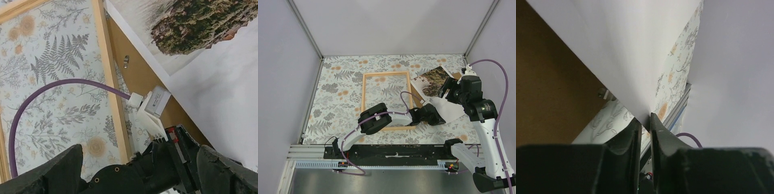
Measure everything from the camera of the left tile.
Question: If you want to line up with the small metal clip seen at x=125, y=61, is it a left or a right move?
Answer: left

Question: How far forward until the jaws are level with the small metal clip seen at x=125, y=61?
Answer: 283 mm

